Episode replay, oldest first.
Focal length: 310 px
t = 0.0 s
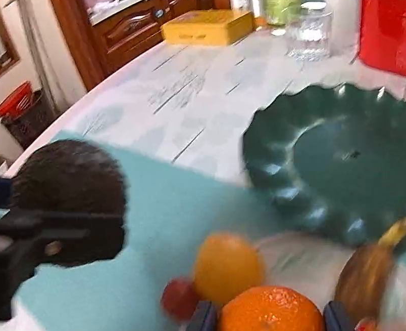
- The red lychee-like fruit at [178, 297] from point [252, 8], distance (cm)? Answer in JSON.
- {"value_cm": 62}
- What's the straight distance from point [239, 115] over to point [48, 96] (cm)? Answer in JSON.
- {"value_cm": 136}
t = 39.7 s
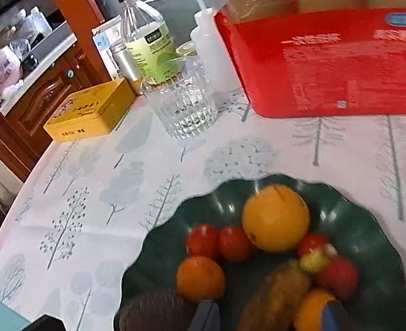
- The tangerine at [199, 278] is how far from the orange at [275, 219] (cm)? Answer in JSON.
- {"value_cm": 7}
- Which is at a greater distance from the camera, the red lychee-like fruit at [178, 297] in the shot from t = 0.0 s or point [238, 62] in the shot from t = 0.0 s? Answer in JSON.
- {"value": "point [238, 62] in the shot from t = 0.0 s"}
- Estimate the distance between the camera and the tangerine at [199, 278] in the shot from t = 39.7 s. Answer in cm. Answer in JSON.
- {"value_cm": 22}
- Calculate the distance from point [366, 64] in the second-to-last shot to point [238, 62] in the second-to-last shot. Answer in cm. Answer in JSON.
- {"value_cm": 22}
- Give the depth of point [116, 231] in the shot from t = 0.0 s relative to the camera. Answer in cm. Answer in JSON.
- {"value_cm": 12}
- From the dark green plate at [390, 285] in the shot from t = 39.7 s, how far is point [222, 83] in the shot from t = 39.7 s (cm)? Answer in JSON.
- {"value_cm": 36}
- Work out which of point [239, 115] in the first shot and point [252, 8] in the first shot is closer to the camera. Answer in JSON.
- {"value": "point [239, 115] in the first shot"}
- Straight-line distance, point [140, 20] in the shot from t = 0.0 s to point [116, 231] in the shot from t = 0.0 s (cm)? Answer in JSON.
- {"value_cm": 160}
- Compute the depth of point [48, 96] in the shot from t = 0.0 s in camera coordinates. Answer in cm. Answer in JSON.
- {"value_cm": 142}
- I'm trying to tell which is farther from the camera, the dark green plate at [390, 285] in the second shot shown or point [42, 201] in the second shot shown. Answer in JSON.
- {"value": "point [42, 201] in the second shot shown"}
